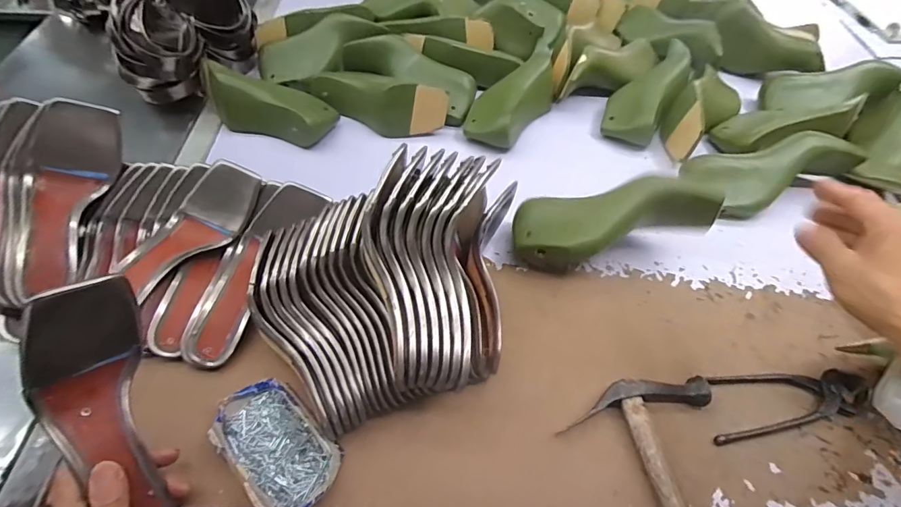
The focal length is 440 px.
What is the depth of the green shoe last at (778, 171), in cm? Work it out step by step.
Endpoints: (698, 183), (856, 146)
Physical size ≈ 22.6 cm
Size in pixels = √((856 − 698)² + (183 − 146)²) = 162 px
Distance = focal length × physical size / size in pixels = 440 × 22.6 / 162 = 61.4 cm
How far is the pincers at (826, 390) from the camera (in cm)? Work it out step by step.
Endpoints: (713, 443), (865, 379)
Physical size ≈ 17.0 cm
Size in pixels = √((865 − 713)² + (443 − 379)²) = 165 px
Distance = focal length × physical size / size in pixels = 440 × 17.0 / 165 = 45.3 cm
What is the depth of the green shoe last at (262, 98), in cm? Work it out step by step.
Endpoints: (201, 74), (337, 121)
Physical size ≈ 21.6 cm
Size in pixels = √((337 − 201)² + (121 − 74)²) = 144 px
Distance = focal length × physical size / size in pixels = 440 × 21.6 / 144 = 66.0 cm
